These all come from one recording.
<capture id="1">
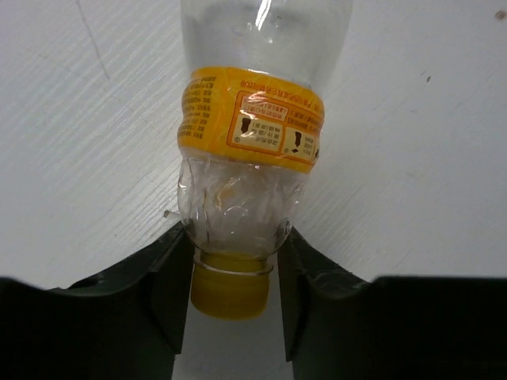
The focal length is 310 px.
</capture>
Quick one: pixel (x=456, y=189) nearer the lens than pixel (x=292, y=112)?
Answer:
no
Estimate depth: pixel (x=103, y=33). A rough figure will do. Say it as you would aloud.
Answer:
fifteen centimetres
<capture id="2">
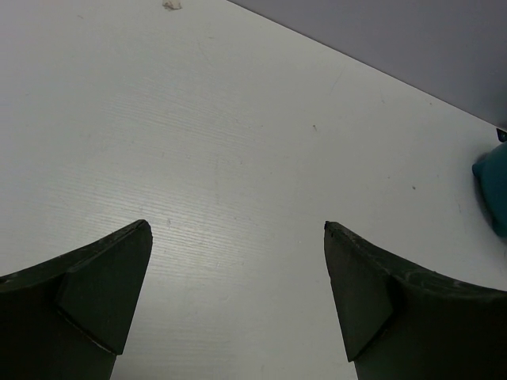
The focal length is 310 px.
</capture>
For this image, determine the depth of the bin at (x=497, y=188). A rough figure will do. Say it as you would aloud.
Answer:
fifty-four centimetres
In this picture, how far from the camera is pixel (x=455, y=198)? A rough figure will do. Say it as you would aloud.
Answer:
fifty-five centimetres
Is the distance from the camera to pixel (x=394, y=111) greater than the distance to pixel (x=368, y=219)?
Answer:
yes
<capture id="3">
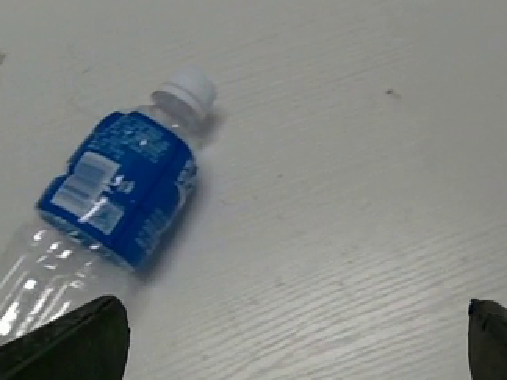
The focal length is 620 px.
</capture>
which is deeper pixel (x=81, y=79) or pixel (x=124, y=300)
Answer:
pixel (x=81, y=79)
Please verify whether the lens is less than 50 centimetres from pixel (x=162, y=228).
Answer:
yes
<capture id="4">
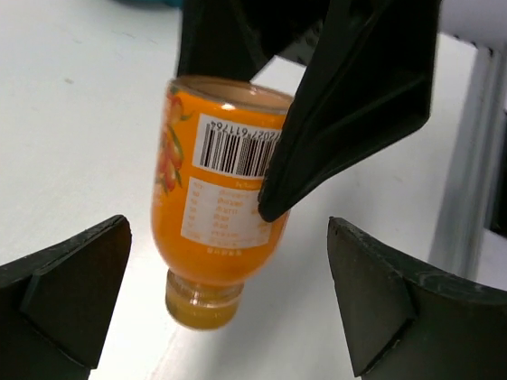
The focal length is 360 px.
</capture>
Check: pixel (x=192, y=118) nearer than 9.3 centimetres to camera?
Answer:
no
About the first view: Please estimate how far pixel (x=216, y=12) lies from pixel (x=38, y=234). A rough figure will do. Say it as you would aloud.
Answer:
fourteen centimetres
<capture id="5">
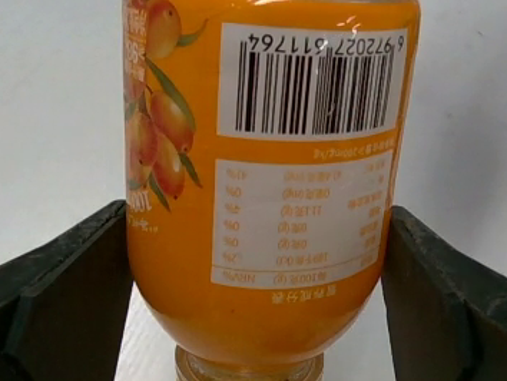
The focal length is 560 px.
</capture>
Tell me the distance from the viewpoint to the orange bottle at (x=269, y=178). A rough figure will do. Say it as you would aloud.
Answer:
ten centimetres
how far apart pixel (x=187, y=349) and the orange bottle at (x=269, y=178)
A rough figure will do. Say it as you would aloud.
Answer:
five centimetres
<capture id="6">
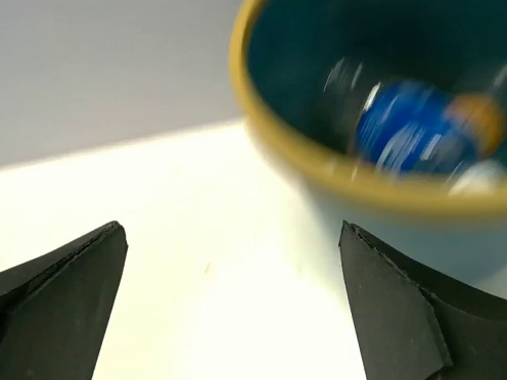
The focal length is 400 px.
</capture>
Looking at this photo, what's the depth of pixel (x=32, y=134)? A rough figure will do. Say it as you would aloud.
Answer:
sixty-two centimetres
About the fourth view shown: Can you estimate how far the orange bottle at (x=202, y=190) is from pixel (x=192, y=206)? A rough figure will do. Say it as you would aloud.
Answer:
one centimetre
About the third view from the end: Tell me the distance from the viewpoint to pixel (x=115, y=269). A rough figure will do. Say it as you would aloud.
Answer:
thirteen centimetres
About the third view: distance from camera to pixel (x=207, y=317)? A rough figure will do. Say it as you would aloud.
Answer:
thirty-five centimetres
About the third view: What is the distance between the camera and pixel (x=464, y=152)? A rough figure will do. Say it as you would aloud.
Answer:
thirty-seven centimetres
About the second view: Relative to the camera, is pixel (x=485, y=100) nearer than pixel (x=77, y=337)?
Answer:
no
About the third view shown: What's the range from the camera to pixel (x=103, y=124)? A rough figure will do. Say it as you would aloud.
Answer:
thirty-four centimetres
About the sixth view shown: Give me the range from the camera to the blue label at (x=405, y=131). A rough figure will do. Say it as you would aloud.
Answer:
thirty-one centimetres
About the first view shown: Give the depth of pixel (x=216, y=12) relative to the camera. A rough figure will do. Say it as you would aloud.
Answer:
fifteen centimetres
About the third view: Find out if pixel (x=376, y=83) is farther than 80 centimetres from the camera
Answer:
no
